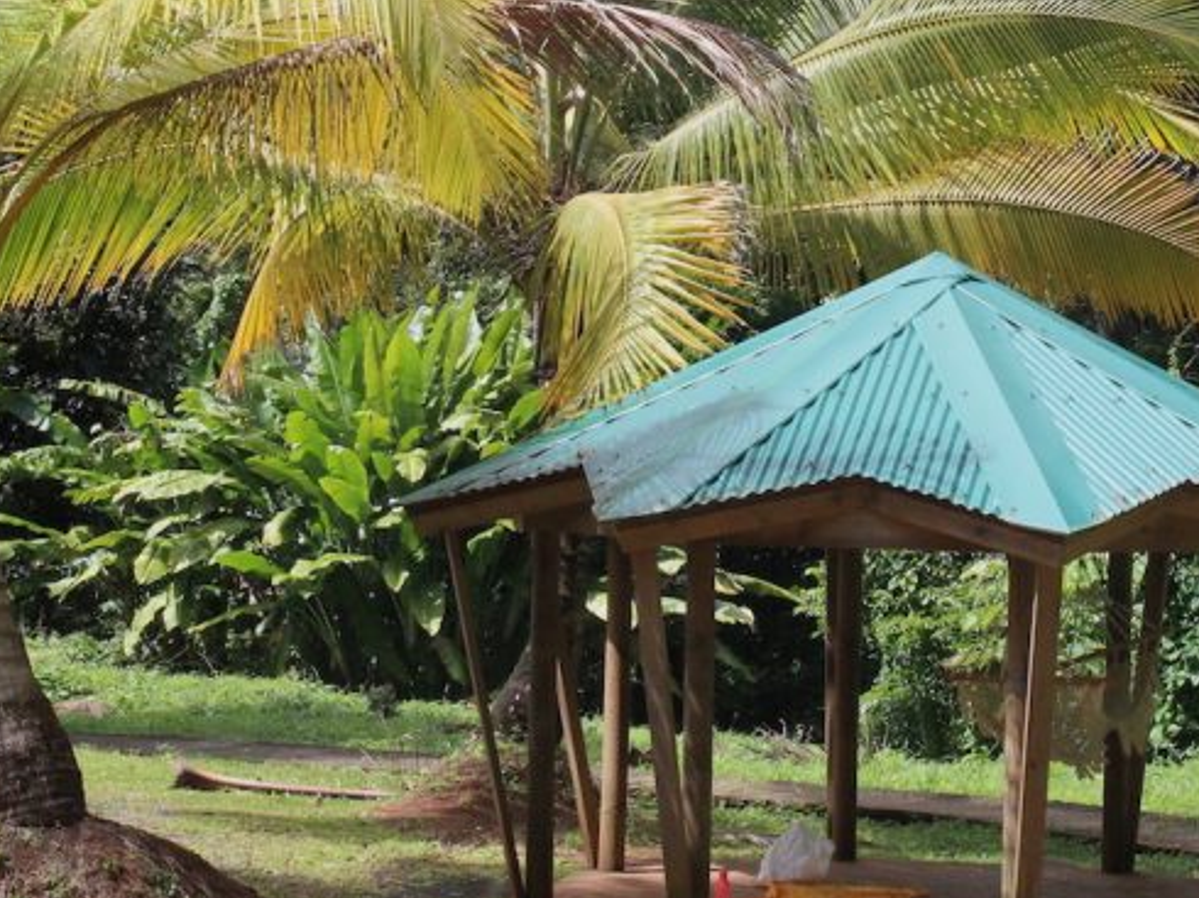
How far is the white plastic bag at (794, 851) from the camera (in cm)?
1119.5
